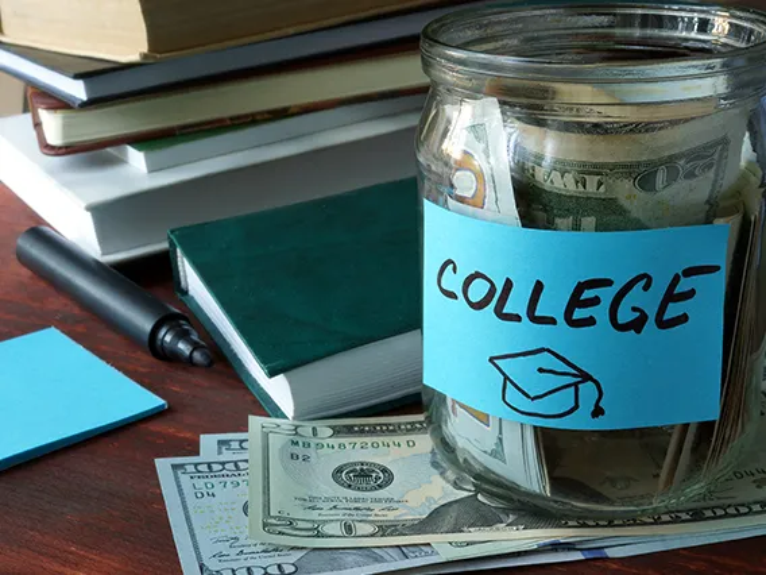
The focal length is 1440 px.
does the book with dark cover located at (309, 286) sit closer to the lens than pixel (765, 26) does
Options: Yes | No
No
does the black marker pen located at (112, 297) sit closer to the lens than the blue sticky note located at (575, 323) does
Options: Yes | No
No
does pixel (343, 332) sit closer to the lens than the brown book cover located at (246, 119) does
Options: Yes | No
Yes
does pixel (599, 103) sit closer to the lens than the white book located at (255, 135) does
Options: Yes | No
Yes
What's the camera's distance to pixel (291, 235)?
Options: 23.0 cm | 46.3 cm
46.3 cm
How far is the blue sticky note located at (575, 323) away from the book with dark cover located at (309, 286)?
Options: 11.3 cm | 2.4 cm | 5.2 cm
11.3 cm
